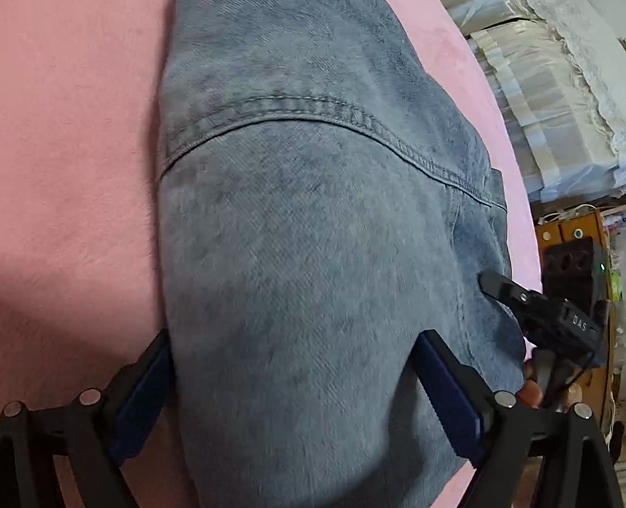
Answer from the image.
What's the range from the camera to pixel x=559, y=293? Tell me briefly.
Pixel x=559, y=293 has a depth from the camera of 24.1 cm.
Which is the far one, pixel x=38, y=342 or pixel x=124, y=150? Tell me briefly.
Measured from the camera, the farther of pixel x=38, y=342 and pixel x=124, y=150 is pixel x=124, y=150.
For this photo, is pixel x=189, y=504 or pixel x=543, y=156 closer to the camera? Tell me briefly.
Of pixel x=189, y=504 and pixel x=543, y=156, nearest the camera position is pixel x=189, y=504.
